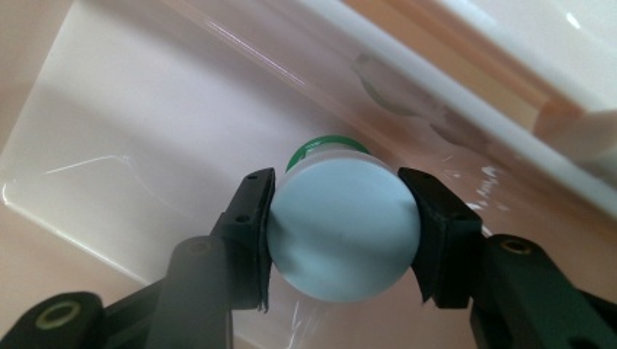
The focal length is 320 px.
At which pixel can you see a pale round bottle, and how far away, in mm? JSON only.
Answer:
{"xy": [342, 230], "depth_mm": 82}

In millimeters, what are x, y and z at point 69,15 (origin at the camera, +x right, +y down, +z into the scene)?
(-122, -81, 160)

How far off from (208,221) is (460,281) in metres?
0.140

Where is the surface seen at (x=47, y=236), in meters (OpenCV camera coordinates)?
(-0.146, 0.035, 0.176)

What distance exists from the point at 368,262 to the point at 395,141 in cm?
10.2

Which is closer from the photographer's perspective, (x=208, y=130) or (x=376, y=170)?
(x=376, y=170)

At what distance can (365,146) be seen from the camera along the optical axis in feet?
0.564

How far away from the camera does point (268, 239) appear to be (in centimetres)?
8.3

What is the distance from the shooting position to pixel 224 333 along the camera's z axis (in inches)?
1.89

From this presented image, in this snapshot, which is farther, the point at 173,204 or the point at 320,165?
the point at 173,204

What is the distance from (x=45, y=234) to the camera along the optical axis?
17.6cm

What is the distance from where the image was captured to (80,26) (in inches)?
6.34

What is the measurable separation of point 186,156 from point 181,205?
1.13 inches

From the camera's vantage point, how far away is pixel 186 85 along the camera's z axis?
166 millimetres

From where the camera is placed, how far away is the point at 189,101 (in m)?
0.168

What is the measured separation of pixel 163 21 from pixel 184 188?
0.288ft

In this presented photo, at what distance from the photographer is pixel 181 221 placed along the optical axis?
18.0cm
